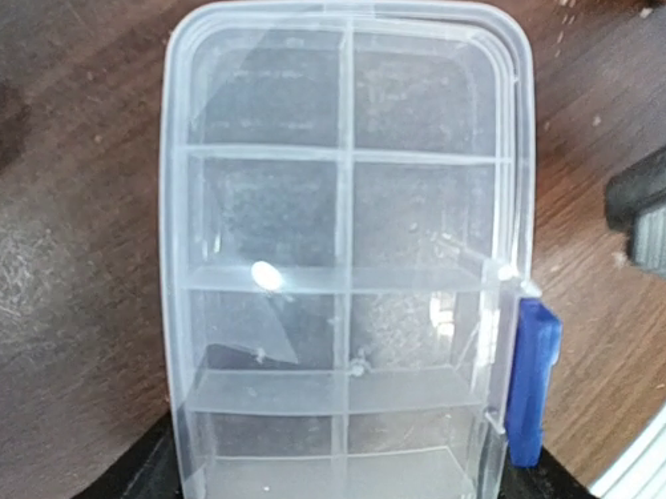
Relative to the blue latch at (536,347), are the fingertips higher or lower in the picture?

In the picture, the fingertips appear lower than the blue latch at (536,347).

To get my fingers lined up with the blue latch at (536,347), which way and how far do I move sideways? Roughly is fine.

Close to 3 cm to the right.

